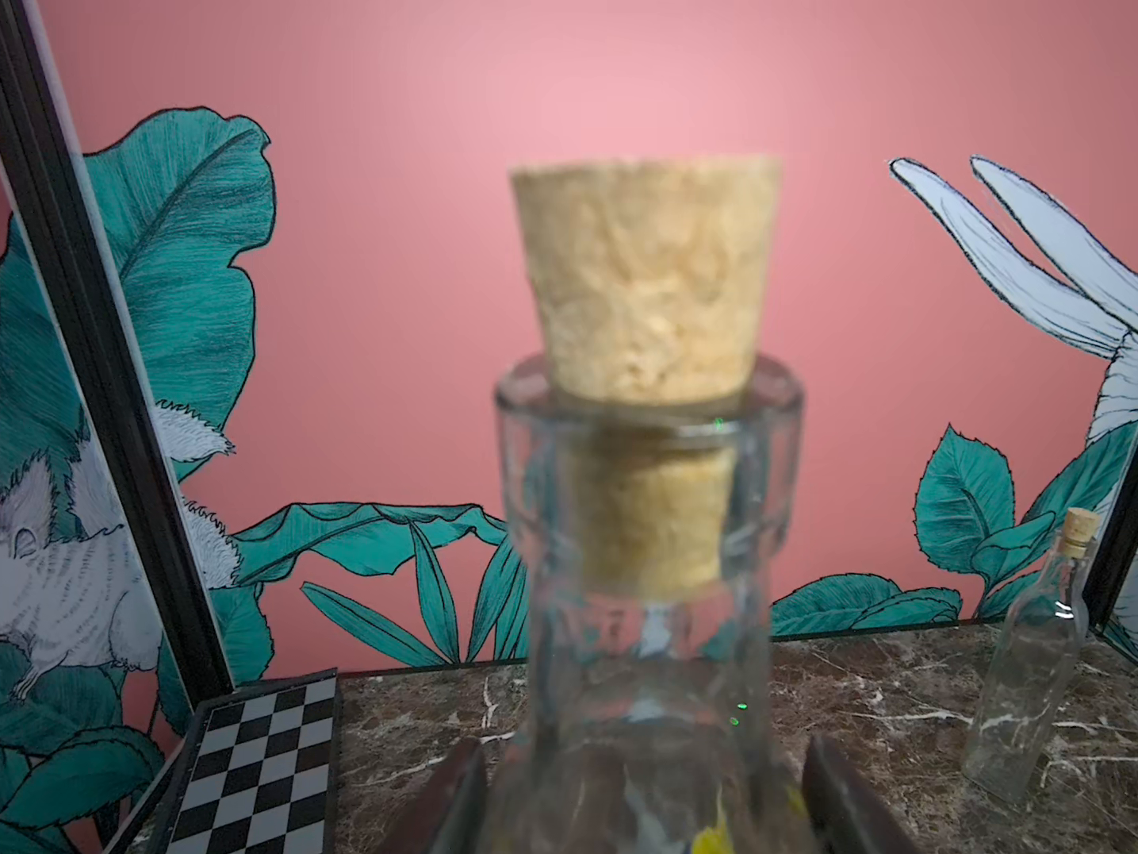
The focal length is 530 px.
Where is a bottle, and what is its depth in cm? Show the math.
Location: (1046, 626)
Endpoints: (986, 789), (1088, 511)
Span in the image = sqrt((1088 - 986)^2 + (789 - 511)^2) = 296 px
Real span: about 27.5 cm
Depth = focal length * real span / span in the image = 530 * 27.5 / 296 = 49.2 cm
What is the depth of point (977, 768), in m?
0.522
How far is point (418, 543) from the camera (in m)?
0.621
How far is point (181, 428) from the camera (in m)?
0.539
